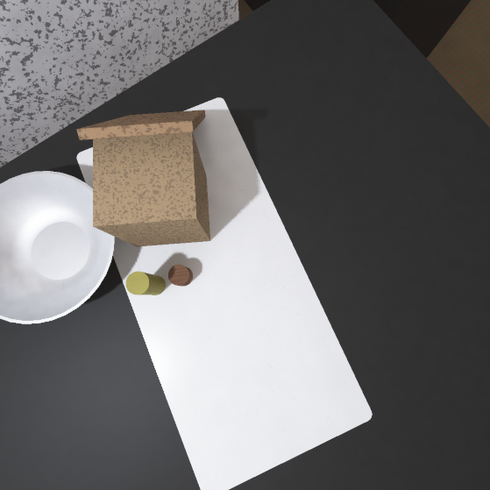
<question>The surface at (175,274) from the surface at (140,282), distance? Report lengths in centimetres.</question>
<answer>4.7</answer>
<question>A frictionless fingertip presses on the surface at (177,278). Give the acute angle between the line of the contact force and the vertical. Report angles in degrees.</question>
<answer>0</answer>
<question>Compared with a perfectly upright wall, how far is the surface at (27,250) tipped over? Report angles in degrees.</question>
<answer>83</answer>
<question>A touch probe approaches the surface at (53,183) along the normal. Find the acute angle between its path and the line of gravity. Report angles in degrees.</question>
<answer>59</answer>
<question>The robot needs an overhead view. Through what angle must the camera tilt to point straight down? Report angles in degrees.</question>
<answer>10</answer>
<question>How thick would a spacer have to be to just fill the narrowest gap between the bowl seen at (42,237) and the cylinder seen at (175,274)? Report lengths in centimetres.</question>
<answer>6.0</answer>
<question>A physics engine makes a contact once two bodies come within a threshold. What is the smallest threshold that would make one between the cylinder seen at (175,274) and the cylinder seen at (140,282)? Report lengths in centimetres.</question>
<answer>1.0</answer>
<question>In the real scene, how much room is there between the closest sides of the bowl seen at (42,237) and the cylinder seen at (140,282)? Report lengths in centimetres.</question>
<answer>2.9</answer>
